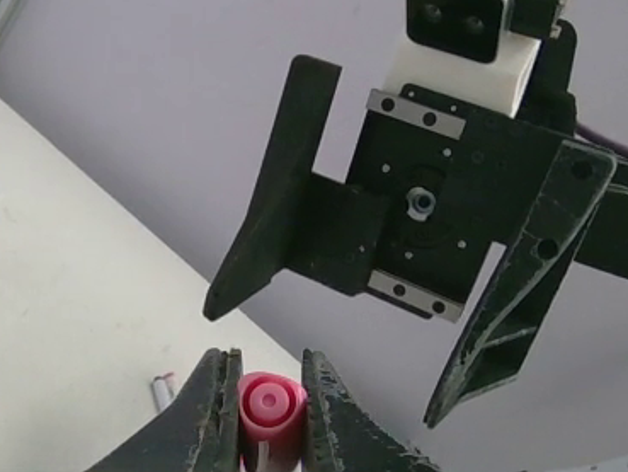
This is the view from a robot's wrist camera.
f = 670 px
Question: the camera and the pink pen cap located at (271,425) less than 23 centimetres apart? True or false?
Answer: True

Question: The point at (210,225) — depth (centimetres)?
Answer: 80.2 centimetres

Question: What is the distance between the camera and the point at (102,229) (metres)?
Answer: 0.696 metres

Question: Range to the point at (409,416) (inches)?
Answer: 30.7 inches

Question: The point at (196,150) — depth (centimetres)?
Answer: 79.5 centimetres

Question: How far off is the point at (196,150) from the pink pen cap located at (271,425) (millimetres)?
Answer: 708 millimetres

